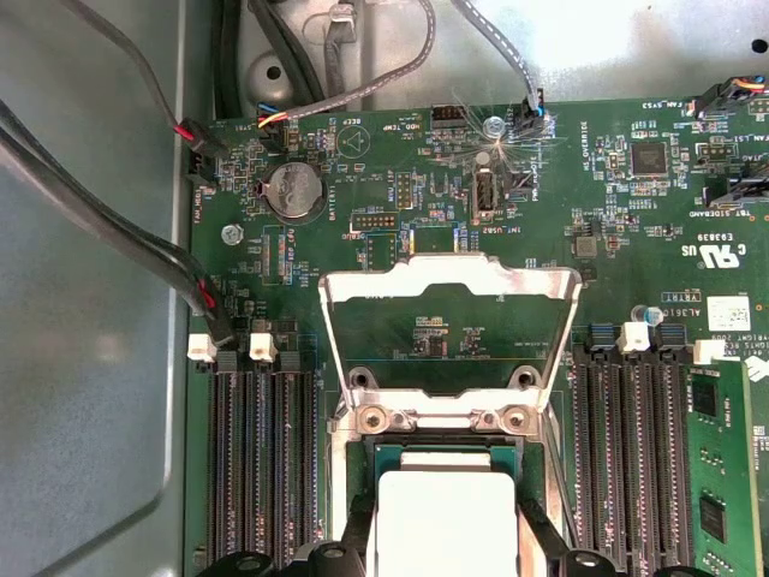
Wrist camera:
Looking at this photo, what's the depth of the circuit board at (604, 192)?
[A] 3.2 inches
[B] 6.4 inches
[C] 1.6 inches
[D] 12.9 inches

[B] 6.4 inches

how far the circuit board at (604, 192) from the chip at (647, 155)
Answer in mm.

19 millimetres

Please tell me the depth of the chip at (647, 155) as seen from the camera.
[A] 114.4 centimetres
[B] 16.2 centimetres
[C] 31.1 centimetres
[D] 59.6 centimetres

[B] 16.2 centimetres

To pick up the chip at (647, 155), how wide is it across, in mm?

12 millimetres

